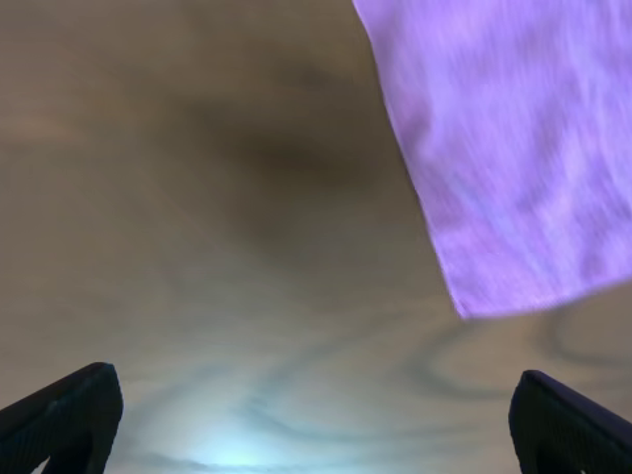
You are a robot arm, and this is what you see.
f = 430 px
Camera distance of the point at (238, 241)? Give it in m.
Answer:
0.293
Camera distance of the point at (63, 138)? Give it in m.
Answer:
0.296
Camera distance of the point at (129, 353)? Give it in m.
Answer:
0.278
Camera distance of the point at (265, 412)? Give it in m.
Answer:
0.278
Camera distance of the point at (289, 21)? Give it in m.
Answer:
0.319
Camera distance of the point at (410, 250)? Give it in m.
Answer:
0.299
